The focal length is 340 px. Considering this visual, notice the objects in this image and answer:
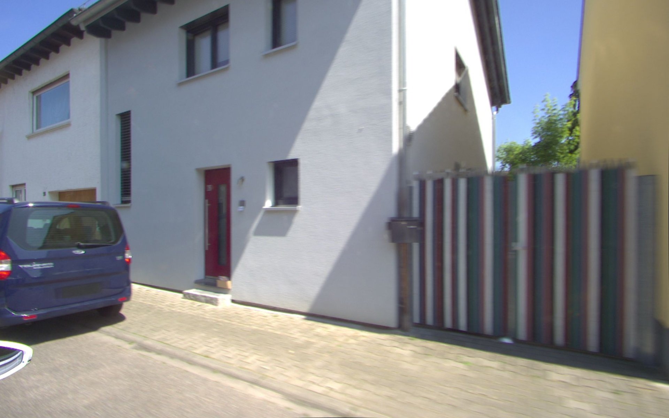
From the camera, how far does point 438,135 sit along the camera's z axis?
625 centimetres

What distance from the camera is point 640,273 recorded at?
3446mm

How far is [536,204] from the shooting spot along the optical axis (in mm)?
3882

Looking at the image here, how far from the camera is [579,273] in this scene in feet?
12.1

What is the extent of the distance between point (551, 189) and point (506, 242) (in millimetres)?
737

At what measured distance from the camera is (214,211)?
665cm

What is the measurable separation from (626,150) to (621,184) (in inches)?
80.1

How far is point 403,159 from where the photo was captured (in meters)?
4.65

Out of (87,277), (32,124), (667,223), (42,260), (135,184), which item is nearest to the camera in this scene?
(667,223)

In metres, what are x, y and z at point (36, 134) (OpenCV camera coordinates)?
(-9.35, -2.42, 10.70)

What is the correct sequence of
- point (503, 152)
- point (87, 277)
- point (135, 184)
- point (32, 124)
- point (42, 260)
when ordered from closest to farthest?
1. point (42, 260)
2. point (87, 277)
3. point (135, 184)
4. point (32, 124)
5. point (503, 152)

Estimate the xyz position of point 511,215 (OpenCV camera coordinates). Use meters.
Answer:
(2.08, 0.00, 4.04)

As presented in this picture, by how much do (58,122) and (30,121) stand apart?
0.81 metres

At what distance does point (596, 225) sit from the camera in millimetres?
3620

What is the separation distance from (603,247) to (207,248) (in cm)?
609

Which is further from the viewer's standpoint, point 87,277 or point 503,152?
point 503,152

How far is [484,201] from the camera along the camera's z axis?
419 centimetres

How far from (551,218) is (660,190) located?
3.10ft

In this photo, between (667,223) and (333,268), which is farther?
(333,268)

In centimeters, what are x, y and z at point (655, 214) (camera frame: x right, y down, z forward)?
(317, -1, 338)

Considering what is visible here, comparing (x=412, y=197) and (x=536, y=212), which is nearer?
(x=536, y=212)

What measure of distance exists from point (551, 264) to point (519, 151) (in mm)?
10860

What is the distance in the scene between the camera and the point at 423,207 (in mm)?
4593
